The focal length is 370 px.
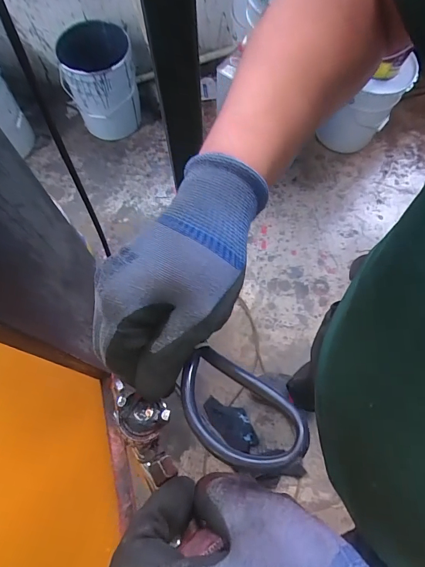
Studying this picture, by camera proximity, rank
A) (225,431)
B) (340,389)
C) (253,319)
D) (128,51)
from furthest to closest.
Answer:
(128,51)
(253,319)
(225,431)
(340,389)

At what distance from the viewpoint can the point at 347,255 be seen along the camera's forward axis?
1.534 metres

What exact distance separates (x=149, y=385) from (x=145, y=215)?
4.857 feet

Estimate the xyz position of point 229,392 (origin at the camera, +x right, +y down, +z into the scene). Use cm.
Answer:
(6.1, 39.9, 134.0)

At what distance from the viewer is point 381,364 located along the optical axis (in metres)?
0.270

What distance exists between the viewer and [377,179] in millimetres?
1657

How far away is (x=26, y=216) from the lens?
534mm

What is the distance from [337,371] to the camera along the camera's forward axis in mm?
339

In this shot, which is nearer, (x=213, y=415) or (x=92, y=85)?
(x=213, y=415)

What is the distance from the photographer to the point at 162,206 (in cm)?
164.2

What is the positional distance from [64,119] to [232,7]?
95.3 cm

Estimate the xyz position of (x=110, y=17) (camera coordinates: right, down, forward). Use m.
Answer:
(-0.436, -1.134, 1.556)

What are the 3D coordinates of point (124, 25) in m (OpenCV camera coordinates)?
(-0.377, -1.109, 1.571)

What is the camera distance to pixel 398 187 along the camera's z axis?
1653 mm

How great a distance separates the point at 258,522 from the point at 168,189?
5.296 feet

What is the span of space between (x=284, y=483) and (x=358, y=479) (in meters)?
1.080

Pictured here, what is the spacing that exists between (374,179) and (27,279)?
1598mm

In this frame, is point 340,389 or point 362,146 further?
point 362,146

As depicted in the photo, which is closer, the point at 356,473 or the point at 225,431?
the point at 356,473

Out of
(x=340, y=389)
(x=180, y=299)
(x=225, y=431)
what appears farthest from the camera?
(x=225, y=431)

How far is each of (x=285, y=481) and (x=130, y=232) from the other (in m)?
1.145

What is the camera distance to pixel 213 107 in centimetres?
192.8

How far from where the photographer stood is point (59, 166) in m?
1.677
